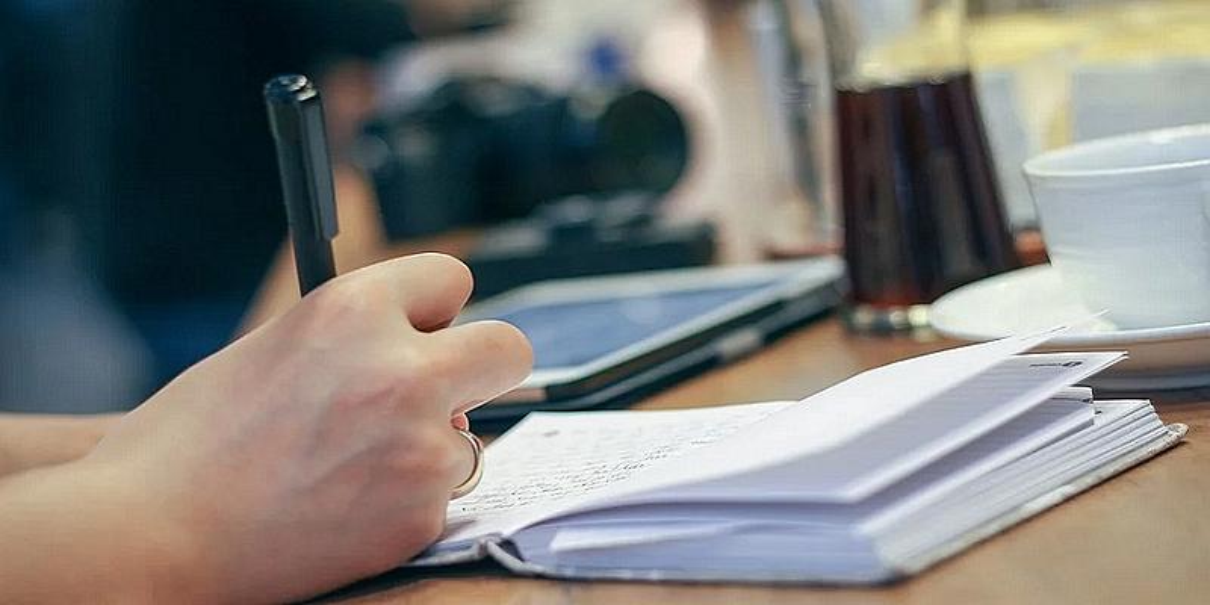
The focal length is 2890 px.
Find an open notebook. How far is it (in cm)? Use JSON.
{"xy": [803, 474], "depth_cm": 88.2}
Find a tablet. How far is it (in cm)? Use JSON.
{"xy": [651, 327], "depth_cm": 128.7}
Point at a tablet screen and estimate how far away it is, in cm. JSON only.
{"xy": [613, 322], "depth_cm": 132.3}
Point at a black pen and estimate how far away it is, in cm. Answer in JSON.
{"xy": [304, 176], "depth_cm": 99.6}
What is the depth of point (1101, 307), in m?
1.07
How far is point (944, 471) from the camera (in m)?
0.91
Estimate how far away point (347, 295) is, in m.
0.96
